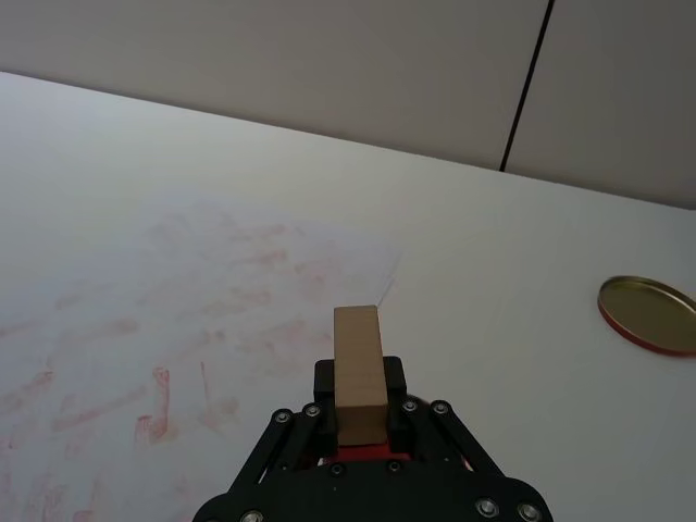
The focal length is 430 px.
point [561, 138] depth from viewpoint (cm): 38.7
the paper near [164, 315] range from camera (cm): 25.8
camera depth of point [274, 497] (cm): 10.1
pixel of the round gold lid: [649, 315]
